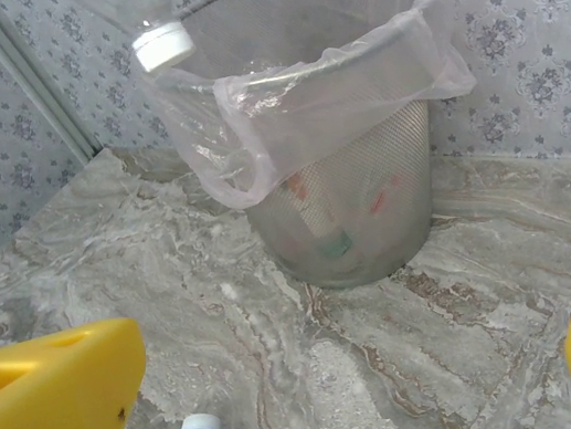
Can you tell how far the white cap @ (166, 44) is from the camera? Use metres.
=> 0.249 metres.
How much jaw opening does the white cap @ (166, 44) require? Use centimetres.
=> 2.2 centimetres.
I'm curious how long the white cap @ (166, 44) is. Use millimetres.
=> 32 millimetres.
